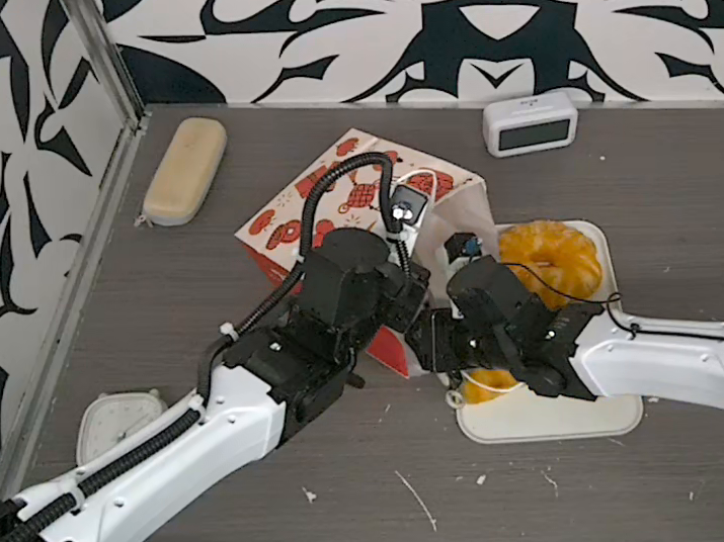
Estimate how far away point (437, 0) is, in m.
1.114
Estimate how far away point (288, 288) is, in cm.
63.3
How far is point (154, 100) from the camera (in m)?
1.267
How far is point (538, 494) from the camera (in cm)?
85.7
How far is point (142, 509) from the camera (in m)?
0.476
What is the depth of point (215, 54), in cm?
119.8
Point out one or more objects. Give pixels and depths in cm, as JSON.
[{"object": "beige glasses case", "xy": [188, 167], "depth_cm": 110.8}, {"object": "white digital alarm clock", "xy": [549, 123], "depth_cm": 111.4}]
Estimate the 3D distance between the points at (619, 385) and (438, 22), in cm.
68.0
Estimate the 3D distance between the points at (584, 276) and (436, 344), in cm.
26.5
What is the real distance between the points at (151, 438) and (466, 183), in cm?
43.8
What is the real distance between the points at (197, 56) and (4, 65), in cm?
29.7
